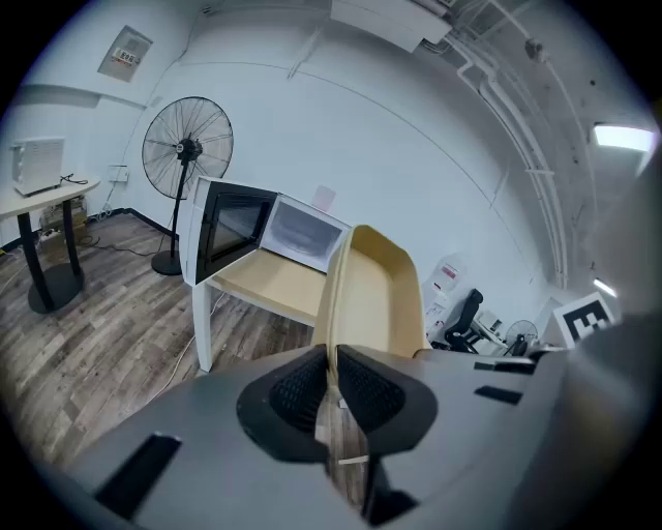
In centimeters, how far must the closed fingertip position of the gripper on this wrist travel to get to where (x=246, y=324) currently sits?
135.0

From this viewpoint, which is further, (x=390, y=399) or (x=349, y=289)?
(x=349, y=289)

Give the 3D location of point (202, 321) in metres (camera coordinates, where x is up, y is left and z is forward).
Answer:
(-0.224, 0.520, 0.508)

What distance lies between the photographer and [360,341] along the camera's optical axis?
165 millimetres

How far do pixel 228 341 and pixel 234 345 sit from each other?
0.180 feet

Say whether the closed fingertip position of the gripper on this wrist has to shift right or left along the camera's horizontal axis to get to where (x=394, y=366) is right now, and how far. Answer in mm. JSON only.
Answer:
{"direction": "right", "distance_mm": 25}

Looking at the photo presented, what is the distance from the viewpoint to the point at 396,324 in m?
0.185

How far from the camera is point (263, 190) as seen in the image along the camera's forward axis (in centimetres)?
43.7

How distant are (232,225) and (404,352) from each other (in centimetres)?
48.5

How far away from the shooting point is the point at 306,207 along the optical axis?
61.2 cm

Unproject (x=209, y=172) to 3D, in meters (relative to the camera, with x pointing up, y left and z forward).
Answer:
(0.729, 0.943, 0.924)

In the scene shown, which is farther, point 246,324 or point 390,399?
point 246,324

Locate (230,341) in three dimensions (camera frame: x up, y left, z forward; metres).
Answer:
(-0.540, 0.724, 0.947)

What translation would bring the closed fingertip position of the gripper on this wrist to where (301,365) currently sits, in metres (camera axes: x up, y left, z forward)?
(-0.002, 0.024, -0.032)

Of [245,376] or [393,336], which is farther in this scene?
[393,336]

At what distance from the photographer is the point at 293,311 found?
45.6 centimetres

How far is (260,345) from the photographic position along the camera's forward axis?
106.9 cm

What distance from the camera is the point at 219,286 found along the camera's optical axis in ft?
1.376

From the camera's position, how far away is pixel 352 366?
3.43 inches

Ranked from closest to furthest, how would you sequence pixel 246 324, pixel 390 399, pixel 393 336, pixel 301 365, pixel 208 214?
pixel 390 399, pixel 301 365, pixel 393 336, pixel 208 214, pixel 246 324

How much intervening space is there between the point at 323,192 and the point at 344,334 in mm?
628

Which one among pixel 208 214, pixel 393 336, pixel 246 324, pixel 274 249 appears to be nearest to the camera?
pixel 393 336

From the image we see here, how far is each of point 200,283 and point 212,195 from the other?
8.43 inches

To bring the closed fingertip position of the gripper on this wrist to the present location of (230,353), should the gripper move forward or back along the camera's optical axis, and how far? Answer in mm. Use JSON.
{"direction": "forward", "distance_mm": 750}

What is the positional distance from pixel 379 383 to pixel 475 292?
2771 millimetres

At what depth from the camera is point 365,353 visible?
0.297 ft

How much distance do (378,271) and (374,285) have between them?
2.2cm
